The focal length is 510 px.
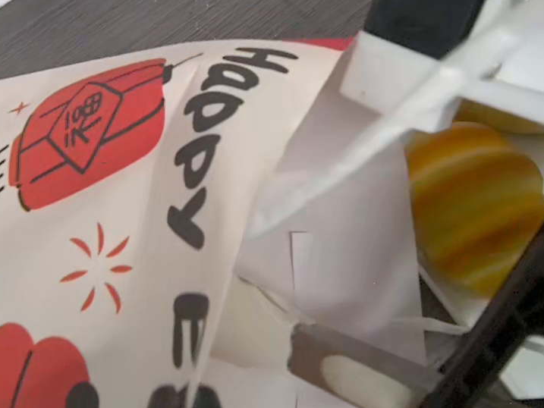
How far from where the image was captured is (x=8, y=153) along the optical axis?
160 mm

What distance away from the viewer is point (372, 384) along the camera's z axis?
0.615ft

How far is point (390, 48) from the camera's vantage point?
0.148 metres

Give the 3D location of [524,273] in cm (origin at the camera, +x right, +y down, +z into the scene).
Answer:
(5.8, 1.4, 13.7)

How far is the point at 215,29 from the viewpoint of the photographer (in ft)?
1.267

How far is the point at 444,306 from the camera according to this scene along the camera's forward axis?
0.949 ft

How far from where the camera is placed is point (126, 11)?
0.407 m

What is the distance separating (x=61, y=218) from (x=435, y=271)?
210mm

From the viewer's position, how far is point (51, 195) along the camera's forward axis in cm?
13.7

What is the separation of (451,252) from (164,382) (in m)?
0.213

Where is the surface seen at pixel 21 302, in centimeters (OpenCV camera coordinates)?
(-6.3, 2.3, 12.2)

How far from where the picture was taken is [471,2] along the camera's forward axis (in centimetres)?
13.8

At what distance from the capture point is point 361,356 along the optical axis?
192 mm

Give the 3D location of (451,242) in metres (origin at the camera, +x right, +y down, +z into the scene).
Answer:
(0.084, 0.015, 0.272)
